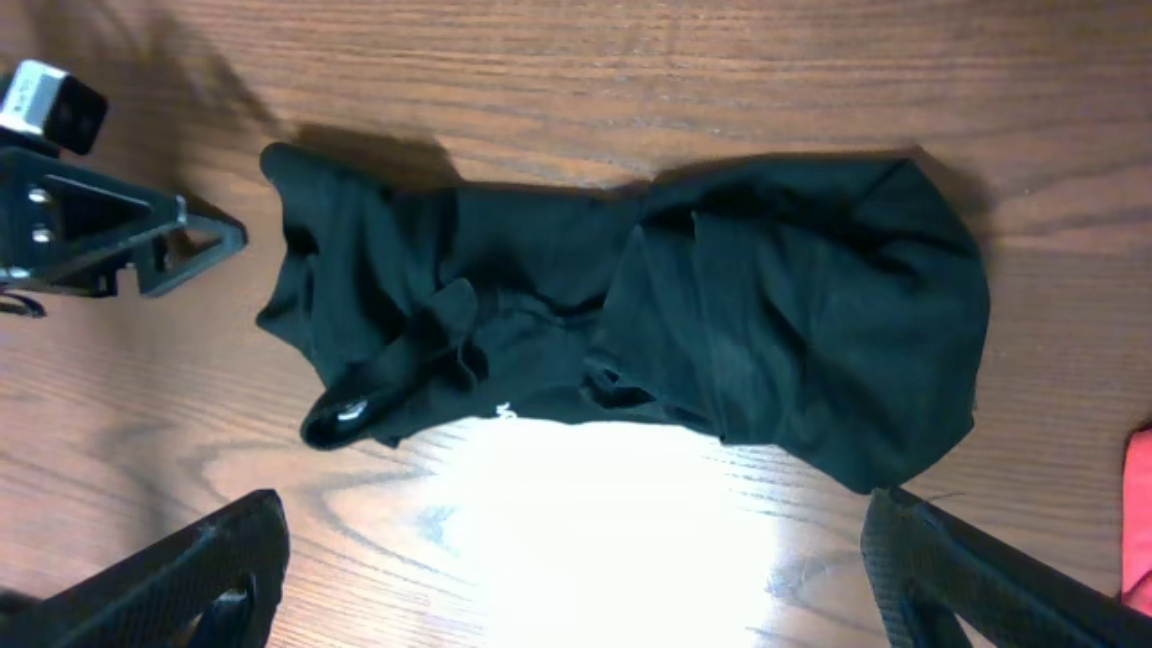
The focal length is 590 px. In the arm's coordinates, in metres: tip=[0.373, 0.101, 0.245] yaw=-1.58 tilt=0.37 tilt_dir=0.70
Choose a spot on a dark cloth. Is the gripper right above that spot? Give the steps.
Dark cloth: at (746, 305)
Going straight down, the gripper lands at: (677, 327)
Error right in the picture ~ 0.035 m
Error up in the picture ~ 0.013 m
Picture right, in the arm's axes = (cos(yaw), sin(yaw)) = (cos(-1.58), sin(-1.58)) = (-0.009, -1.000)
Picture up, in the arm's axes = (-sin(yaw), cos(yaw)) = (1.000, -0.009)
Move = error right * picture right + error up * picture up = 0.035 * (-0.009, -1.000) + 0.013 * (1.000, -0.009) = (0.013, -0.035) m
Goal = tip + move = (0.373, 0.101) + (0.013, -0.035) = (0.386, 0.066) m
Distance to move = sqrt(0.013**2 + (-0.035)**2) = 0.037 m
Lined up (within 0.02 m)? 0.037 >= 0.02, so no
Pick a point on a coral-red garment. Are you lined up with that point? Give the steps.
Coral-red garment: at (1138, 461)
Going straight down, the gripper lands at: (677, 327)
Error right in the picture ~ 0.228 m
Error up in the picture ~ -0.060 m
Picture right, in the arm's axes = (cos(yaw), sin(yaw)) = (cos(-1.58), sin(-1.58)) = (-0.009, -1.000)
Picture up, in the arm's axes = (-sin(yaw), cos(yaw)) = (1.000, -0.009)
Move = error right * picture right + error up * picture up = 0.228 * (-0.009, -1.000) + (-0.060) * (1.000, -0.009) = (-0.062, -0.227) m
Goal = tip + move = (0.373, 0.101) + (-0.062, -0.227) = (0.311, -0.126) m
Distance to move = sqrt((-0.062)**2 + (-0.227)**2) = 0.235 m
Lined up (within 0.02 m)? 0.235 >= 0.02, so no
